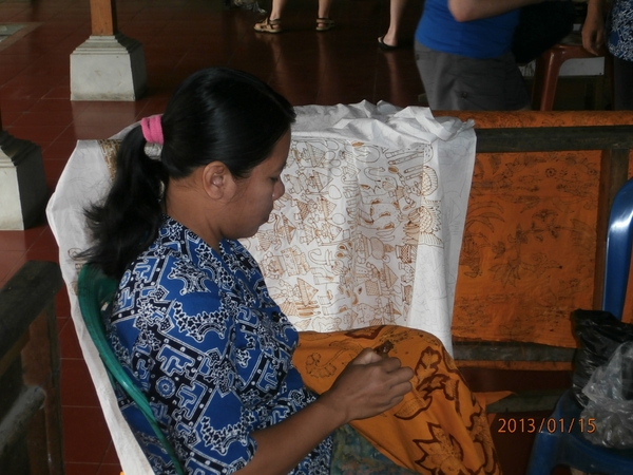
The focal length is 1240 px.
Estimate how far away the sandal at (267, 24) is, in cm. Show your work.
Opposite edges: (254, 25), (281, 28)
True size ~ 19.4 cm
Size in pixels = sqrt((281 - 254)**2 + (28 - 25)**2) = 27 px
Distance from the camera = focal length * true size / size in pixels = 1240 * 19.4 / 27 = 891.0 cm
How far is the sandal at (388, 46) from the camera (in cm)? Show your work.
Opposite edges: (378, 37), (395, 49)
True size ~ 13.5 cm
Size in pixels = sqrt((395 - 378)**2 + (49 - 37)**2) = 21 px
Distance from the camera = focal length * true size / size in pixels = 1240 * 13.5 / 21 = 797.1 cm
